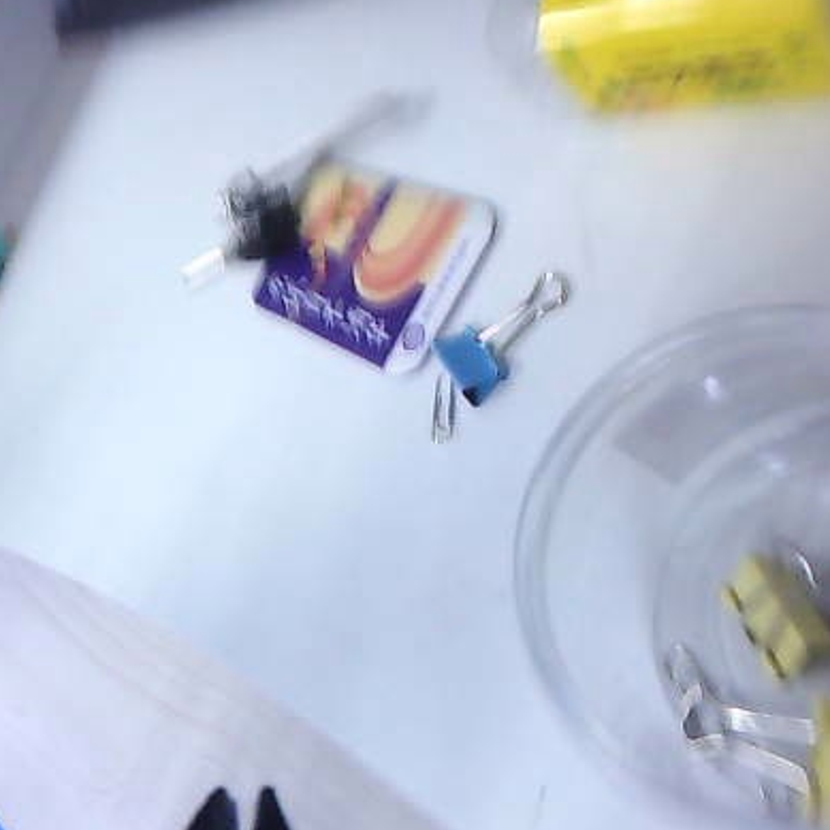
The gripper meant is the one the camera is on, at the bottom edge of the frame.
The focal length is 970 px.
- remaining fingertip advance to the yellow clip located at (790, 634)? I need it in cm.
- Estimated 10.5 cm.
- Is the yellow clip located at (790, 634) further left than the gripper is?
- no
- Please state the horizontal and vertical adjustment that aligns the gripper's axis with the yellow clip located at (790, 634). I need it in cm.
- You'd move 10.9 cm right and 7.6 cm down.
